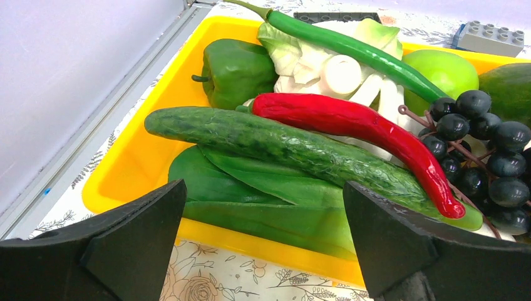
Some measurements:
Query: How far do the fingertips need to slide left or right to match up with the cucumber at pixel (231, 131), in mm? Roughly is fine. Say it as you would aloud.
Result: Left by twenty millimetres
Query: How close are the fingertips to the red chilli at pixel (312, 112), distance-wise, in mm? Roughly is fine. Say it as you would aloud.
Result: Seventy-four millimetres
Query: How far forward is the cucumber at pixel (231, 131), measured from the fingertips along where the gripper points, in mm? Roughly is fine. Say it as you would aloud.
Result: Thirty-nine millimetres
